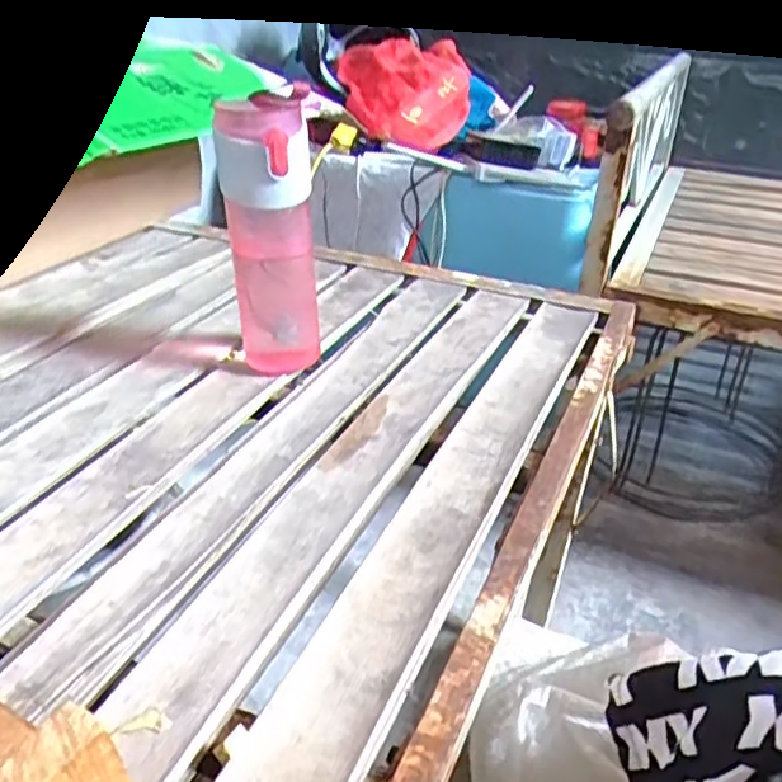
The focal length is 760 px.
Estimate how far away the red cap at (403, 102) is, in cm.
130.5
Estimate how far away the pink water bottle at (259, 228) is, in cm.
61.5
